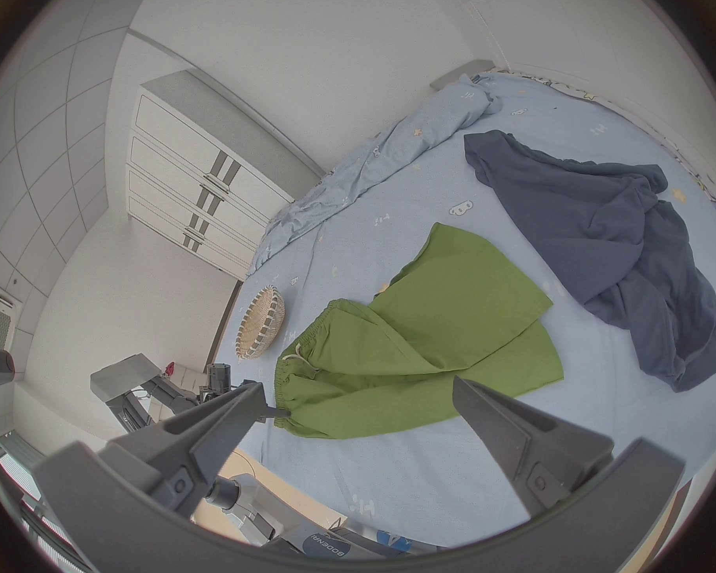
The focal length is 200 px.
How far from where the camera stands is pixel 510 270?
0.255 m

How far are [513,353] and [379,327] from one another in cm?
20.5

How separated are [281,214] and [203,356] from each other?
114.46 inches

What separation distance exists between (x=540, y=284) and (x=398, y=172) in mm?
577

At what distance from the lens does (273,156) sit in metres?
1.349

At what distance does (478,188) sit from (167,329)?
150.22 inches

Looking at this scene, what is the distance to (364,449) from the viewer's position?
0.906ft

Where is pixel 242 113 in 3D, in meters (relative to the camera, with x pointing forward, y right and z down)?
(1.182, -0.927, -1.396)

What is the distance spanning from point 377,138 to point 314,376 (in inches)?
34.64

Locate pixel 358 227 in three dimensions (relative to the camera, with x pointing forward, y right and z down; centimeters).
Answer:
(62.9, 0.2, -18.8)

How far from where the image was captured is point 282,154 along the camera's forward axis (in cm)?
143.3

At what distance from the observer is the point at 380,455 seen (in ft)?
0.842

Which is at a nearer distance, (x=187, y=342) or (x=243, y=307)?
(x=243, y=307)

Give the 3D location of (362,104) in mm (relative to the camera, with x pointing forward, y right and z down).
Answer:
(1188, 40, -1344)

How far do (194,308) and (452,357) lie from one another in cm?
376.6

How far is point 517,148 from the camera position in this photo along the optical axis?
30.1cm

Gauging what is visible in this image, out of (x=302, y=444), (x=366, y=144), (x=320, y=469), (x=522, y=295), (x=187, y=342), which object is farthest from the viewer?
(x=187, y=342)

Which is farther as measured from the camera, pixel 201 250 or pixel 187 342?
pixel 187 342

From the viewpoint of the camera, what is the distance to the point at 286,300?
2.350ft

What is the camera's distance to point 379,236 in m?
0.530

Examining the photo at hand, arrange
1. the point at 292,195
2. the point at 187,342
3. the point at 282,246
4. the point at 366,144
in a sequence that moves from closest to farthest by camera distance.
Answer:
the point at 366,144 → the point at 282,246 → the point at 292,195 → the point at 187,342

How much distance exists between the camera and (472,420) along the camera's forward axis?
0.226 feet

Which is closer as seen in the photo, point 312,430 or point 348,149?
point 312,430
